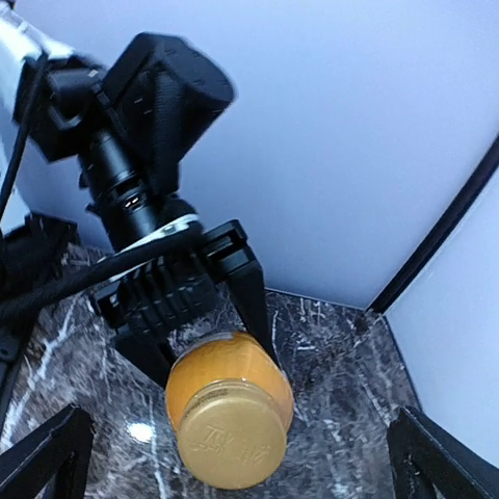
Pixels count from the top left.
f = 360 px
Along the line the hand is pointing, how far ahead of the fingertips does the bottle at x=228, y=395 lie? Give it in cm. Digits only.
2.0
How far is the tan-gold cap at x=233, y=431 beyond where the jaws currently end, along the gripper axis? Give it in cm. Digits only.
1.2
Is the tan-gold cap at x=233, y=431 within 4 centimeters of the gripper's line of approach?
Yes.
